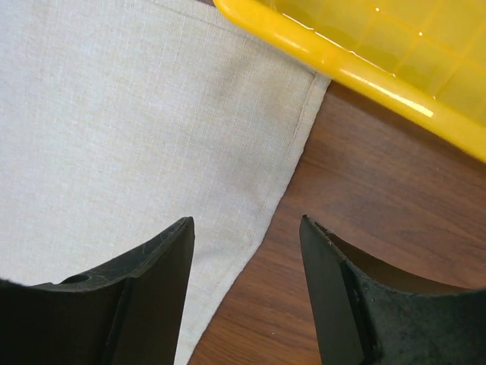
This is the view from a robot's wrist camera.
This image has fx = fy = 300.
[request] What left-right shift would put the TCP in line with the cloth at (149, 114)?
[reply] Left: 0.069 metres
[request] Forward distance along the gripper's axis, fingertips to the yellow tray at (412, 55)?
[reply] About 0.089 metres
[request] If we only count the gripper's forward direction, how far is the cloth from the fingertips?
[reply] About 0.092 metres
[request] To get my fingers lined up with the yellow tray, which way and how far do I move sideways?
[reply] Right: 0.097 metres
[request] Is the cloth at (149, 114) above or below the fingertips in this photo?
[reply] Above
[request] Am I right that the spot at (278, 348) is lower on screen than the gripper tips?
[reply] Yes
